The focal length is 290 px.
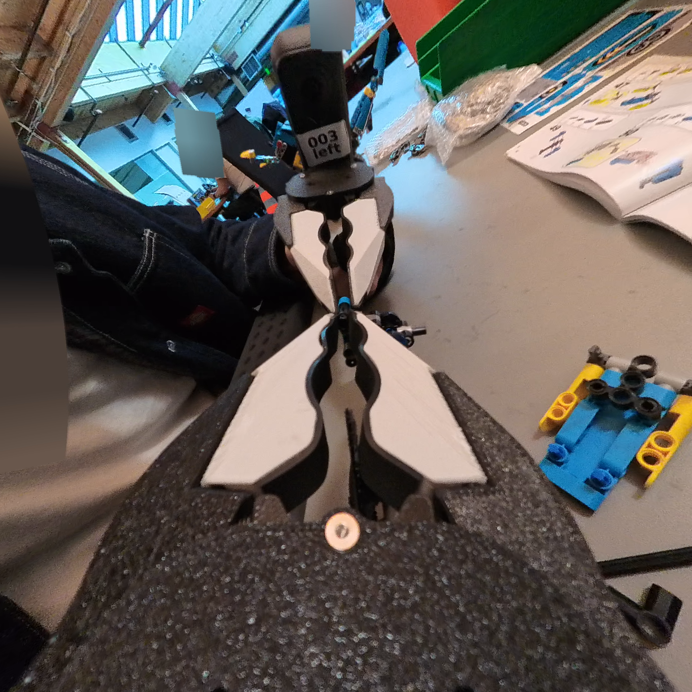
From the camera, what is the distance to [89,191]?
30.9 cm

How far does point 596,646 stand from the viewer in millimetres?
39

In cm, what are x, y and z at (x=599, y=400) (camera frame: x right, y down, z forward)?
(11.2, 2.4, 12.8)

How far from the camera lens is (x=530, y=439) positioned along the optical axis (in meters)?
0.15

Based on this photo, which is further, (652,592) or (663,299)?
(663,299)

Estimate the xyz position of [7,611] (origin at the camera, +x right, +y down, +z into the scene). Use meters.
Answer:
(-0.221, 0.173, 0.189)

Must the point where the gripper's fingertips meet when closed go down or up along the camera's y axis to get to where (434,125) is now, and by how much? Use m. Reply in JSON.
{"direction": "up", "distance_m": 0.294}

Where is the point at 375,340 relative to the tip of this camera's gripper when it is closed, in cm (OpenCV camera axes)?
(1.2, 1.3, -4.1)

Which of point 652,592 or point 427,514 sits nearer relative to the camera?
point 427,514

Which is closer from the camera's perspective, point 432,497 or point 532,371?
point 432,497

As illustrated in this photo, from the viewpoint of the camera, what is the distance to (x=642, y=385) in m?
0.12

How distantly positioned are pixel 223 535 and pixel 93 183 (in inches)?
17.09

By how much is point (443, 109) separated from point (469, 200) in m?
0.19

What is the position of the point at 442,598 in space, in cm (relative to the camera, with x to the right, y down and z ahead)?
(1.5, 3.8, 4.4)

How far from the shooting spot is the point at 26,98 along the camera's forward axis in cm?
392.7

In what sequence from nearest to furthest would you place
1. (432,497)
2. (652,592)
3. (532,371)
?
(432,497) → (652,592) → (532,371)

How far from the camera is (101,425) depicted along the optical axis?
28.0cm

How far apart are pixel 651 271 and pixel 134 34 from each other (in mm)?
7545

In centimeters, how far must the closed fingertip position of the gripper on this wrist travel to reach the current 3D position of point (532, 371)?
11.2

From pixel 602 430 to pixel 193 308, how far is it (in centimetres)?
40.2

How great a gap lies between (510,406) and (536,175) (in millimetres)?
234

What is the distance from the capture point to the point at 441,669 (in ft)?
0.12

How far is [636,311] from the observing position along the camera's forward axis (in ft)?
0.50

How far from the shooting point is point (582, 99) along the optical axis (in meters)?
0.30

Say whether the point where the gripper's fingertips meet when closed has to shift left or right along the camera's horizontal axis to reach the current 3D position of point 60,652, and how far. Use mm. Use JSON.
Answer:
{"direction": "left", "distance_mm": 40}

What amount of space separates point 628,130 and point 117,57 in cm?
735.4

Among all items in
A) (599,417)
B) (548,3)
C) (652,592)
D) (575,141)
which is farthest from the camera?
(548,3)
